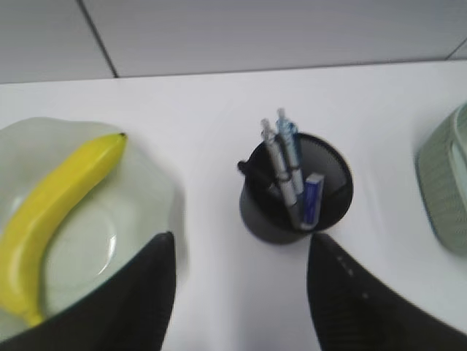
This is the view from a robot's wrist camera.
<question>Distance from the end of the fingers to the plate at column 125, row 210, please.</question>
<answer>256 millimetres</answer>
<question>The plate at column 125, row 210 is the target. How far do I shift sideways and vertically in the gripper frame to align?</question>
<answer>left 109 millimetres; down 94 millimetres</answer>
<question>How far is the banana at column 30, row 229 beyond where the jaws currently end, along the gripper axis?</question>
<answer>167 millimetres</answer>
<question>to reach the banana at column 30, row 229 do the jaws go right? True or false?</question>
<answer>false</answer>
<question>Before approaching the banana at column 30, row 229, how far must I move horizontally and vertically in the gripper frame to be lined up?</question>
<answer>left 177 millimetres; down 89 millimetres</answer>
